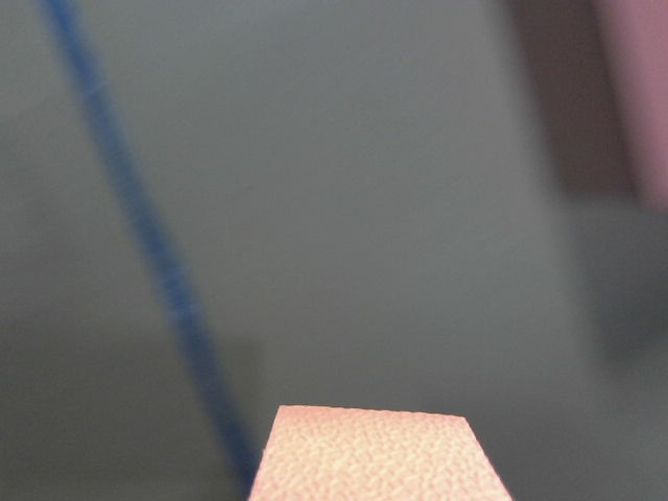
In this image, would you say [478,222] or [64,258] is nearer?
[64,258]

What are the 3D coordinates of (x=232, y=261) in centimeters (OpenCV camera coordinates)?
(-4.1, 0.3, 19.7)

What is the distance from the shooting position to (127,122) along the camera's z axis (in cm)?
18.5

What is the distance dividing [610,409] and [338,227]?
0.153 metres

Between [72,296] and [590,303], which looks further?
[590,303]

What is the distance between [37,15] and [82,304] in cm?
10.8

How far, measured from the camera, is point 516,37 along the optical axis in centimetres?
21.1

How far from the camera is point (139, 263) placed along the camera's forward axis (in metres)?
0.190

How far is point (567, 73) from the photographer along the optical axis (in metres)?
0.215

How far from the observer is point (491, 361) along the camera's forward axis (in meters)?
0.217

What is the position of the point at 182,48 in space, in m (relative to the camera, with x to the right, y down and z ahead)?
(-0.058, -0.079, 0.186)

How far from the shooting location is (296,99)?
0.644ft

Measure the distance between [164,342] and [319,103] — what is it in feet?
0.378

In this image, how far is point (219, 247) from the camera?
196 mm

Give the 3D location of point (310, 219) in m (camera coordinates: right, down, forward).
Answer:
(-0.010, -0.014, 0.202)

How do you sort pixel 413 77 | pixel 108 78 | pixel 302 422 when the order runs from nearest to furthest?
pixel 302 422 < pixel 108 78 < pixel 413 77

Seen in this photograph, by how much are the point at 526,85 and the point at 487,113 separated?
22 mm

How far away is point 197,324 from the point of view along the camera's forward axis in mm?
196

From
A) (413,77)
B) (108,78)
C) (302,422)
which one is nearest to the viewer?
(302,422)

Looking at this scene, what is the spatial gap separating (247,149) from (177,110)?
30mm

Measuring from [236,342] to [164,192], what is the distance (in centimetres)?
6.7

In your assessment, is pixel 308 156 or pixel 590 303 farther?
pixel 590 303

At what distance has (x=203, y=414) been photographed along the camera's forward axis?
20.0cm
